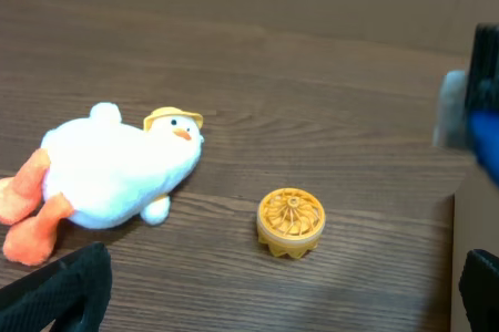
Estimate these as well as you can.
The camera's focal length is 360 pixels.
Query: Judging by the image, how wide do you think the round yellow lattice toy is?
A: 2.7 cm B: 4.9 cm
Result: B
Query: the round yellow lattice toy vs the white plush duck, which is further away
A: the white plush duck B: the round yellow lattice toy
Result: B
